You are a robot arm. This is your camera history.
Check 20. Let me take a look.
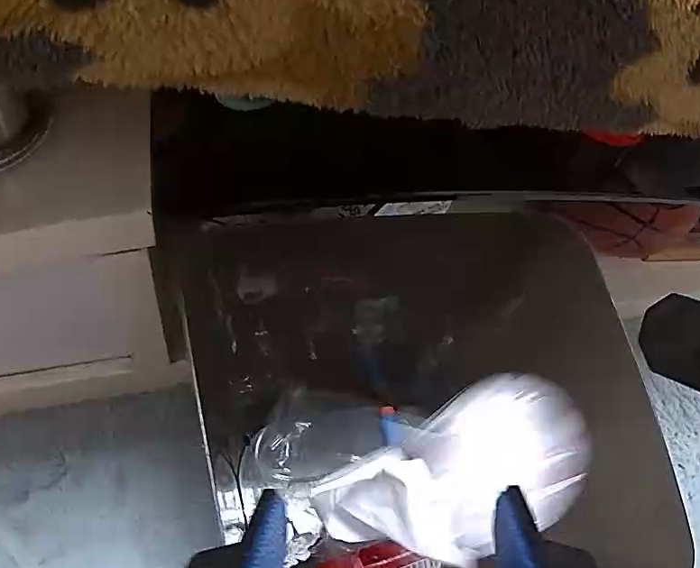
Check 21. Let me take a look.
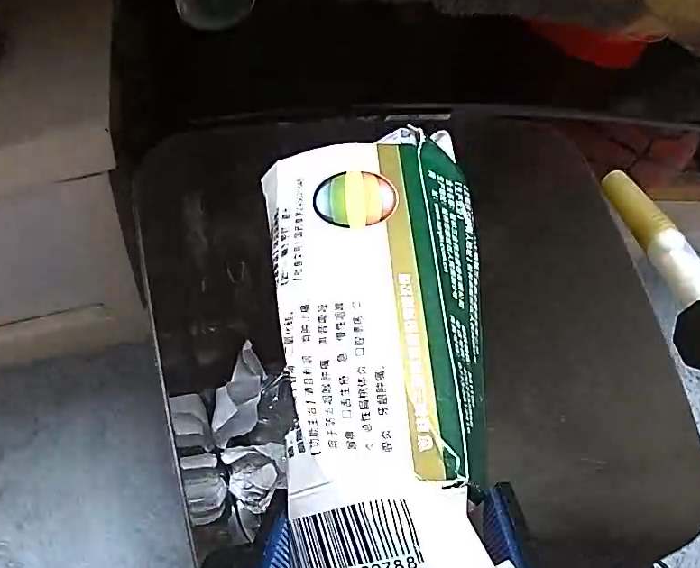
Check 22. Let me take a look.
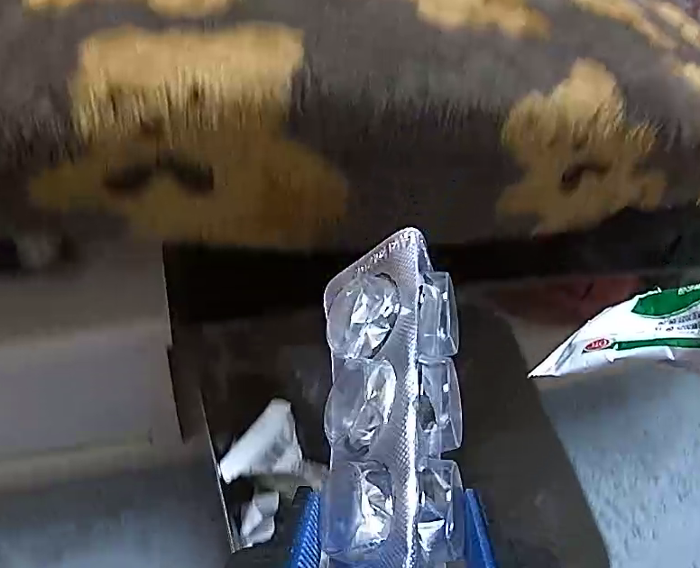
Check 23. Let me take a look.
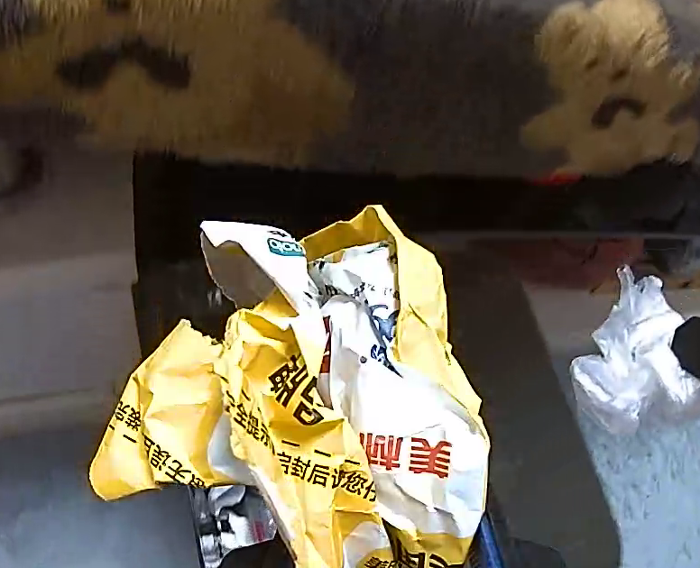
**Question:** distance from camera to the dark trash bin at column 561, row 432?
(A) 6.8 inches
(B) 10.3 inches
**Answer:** B

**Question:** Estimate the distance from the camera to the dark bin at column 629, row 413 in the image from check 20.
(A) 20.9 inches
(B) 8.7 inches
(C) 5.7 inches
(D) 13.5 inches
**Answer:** B

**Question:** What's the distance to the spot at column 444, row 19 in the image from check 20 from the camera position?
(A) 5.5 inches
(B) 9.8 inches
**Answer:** A

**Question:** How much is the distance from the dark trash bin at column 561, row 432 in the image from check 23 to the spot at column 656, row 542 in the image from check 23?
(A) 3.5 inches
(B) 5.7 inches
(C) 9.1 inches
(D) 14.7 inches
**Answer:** D

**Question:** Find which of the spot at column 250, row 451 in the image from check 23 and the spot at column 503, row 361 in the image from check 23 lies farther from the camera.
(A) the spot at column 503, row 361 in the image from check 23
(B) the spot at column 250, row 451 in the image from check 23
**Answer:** A

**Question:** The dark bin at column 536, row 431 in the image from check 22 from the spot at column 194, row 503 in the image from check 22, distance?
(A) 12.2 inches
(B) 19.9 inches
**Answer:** A

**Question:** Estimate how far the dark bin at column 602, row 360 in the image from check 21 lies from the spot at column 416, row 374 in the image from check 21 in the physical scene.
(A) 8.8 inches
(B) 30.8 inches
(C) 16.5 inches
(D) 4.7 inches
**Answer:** D

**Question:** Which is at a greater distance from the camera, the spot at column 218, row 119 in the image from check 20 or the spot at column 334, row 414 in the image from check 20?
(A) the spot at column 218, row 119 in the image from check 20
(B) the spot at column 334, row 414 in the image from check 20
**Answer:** A

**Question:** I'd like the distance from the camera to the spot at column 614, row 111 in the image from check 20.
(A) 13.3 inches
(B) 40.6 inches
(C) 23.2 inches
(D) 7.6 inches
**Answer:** D

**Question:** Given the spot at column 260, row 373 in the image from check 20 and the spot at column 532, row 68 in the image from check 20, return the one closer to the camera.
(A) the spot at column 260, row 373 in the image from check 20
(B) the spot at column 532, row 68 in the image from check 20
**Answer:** B

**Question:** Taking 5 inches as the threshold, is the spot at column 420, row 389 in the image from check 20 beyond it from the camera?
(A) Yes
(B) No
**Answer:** A

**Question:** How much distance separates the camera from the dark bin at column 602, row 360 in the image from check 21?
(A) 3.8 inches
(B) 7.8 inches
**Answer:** B

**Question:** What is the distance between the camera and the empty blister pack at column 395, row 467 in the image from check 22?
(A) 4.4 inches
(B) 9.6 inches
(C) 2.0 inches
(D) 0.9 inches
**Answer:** A

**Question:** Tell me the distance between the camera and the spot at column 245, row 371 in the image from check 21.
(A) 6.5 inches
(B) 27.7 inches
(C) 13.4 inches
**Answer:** A

